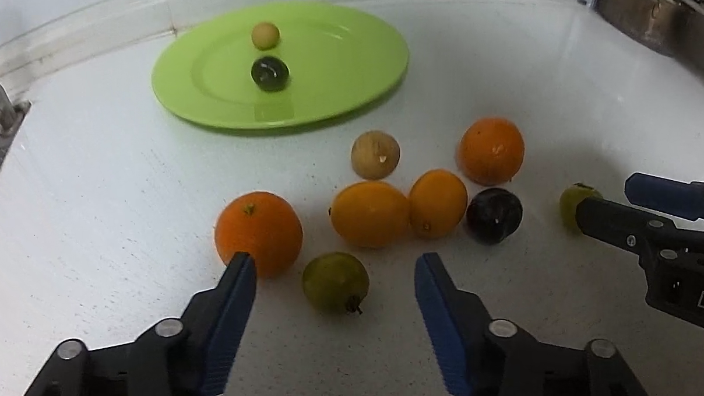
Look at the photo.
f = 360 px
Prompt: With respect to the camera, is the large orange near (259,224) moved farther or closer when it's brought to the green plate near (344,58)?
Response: Farther

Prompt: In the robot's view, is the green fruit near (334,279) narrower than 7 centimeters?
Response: Yes

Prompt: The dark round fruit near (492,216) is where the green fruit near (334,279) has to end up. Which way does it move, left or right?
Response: Right

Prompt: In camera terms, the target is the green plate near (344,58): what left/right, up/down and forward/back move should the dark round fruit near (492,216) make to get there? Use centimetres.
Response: Left: 6.9 centimeters, then up: 11.9 centimeters, then forward: 13.9 centimeters

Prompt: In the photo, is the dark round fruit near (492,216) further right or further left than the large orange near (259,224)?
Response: Right

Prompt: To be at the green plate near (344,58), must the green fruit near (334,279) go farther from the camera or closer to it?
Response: Farther

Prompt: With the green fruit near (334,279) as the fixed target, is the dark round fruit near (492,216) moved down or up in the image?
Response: Down

